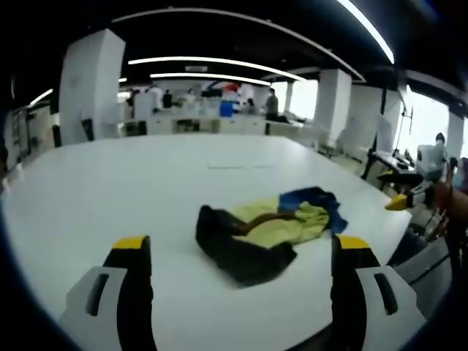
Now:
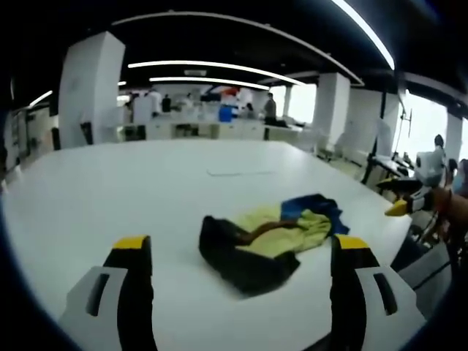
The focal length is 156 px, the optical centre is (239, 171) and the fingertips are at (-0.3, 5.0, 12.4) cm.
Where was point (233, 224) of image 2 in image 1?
[230, 214]
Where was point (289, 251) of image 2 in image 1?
[286, 242]
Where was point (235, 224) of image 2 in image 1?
[232, 215]
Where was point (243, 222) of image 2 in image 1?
[241, 213]
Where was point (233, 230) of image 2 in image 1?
[230, 220]
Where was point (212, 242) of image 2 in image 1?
[209, 232]
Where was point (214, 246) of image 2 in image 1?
[210, 236]
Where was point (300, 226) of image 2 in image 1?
[297, 218]
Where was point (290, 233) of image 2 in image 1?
[288, 224]
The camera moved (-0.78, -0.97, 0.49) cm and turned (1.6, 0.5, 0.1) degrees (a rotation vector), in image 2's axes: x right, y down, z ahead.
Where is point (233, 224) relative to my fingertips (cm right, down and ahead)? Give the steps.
Match in image 1: (230, 214)
Lens distortion: small
Corrected for the turn = (230, 214) rotated by (-1.6, -0.5, -0.1) degrees = (229, 219)
Disparity in y = 219 - 224 = -5 px, too small to triangulate
Depth ≈ 30.1 cm
Right of the camera ≈ -1.2 cm
Down from the camera ≈ 10.5 cm
Offset = (right, down, depth) - fingertips = (-1.2, 10.5, 30.1) - (-0.3, 5.0, 12.4) = (-0.9, 5.5, 17.7) cm
Between the fingers? no
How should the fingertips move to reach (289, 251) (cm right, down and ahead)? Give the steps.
Match in image 1: (286, 242)
Lens distortion: too large to triangulate
Depth ≈ 25.4 cm
Right of the camera ≈ 9.5 cm
Down from the camera ≈ 15.1 cm
Offset = (right, down, depth) - fingertips = (9.5, 15.1, 25.4) - (-0.3, 5.0, 12.4) = (9.8, 10.1, 13.0) cm
Between the fingers? no
